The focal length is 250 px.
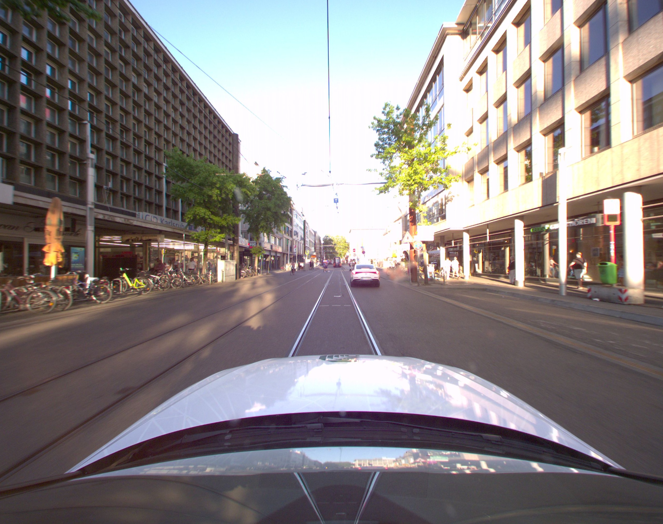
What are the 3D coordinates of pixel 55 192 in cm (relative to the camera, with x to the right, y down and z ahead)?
(-1341, -319, 1184)

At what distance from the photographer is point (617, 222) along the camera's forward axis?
8.71 metres

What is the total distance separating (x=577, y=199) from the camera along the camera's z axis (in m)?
10.1

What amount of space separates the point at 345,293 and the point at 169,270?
12680 mm

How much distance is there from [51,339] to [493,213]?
18974mm

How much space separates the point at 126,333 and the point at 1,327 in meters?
3.21

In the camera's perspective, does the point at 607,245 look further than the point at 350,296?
Yes

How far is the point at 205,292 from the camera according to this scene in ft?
41.6

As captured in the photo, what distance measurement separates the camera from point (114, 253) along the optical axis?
20.2 metres

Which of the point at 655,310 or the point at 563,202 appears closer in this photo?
the point at 655,310

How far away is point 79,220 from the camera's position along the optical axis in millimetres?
11363

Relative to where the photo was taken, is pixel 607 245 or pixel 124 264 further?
pixel 124 264

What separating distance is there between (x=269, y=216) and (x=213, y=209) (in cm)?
817

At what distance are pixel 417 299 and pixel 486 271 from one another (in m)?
17.0

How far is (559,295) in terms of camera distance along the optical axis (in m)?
9.68

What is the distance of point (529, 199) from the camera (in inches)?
485

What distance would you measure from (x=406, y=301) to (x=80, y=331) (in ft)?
31.0

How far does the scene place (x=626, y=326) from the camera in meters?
5.72

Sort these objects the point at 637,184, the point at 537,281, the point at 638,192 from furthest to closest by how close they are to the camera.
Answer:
the point at 537,281 > the point at 638,192 > the point at 637,184

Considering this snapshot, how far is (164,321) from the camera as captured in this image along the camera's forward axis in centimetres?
664

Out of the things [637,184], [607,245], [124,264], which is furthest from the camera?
[124,264]

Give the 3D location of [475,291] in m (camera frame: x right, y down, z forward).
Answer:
(6.98, 1.54, 12.41)

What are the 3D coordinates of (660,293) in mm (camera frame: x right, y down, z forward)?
(13137, 1309, 10062)
